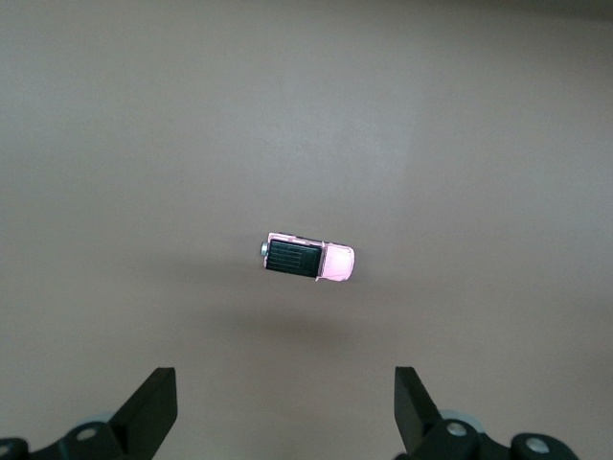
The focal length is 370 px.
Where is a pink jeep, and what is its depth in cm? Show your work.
Pixel: (292, 254)
Endpoints: (262, 249), (353, 266)
Span in the image = √((353 - 262)² + (266 - 249)²) = 93 px
Physical span ≈ 12.9 cm
Depth = focal length × physical span / span in the image = 370 × 12.9 / 93 = 51.3 cm
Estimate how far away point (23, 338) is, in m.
0.556
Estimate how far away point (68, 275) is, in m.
0.547
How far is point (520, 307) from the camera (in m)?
0.560
